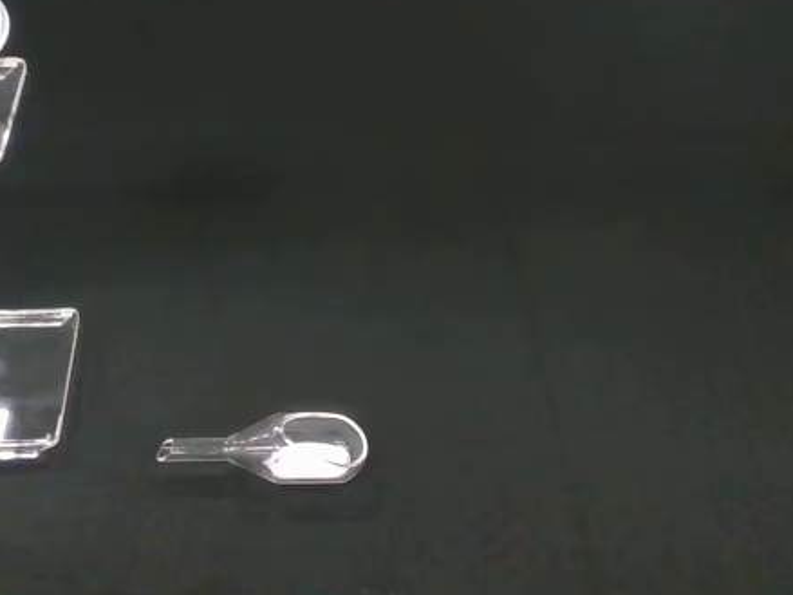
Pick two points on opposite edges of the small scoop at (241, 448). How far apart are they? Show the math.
Real size ≈ 10.7 cm
Edge pixels: (159, 448), (367, 448)
Size in the image = 367 − 159 = 208 px
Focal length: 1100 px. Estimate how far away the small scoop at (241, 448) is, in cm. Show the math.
Depth = focal length × real size / size in the image = 1100 × 10.7 / 208 = 56.6 cm
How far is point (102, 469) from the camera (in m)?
0.56
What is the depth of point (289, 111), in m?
0.79
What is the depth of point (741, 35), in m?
0.90
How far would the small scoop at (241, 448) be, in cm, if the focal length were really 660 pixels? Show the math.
Depth = focal length × real size / size in the image = 660 × 10.7 / 208 = 34.0 cm
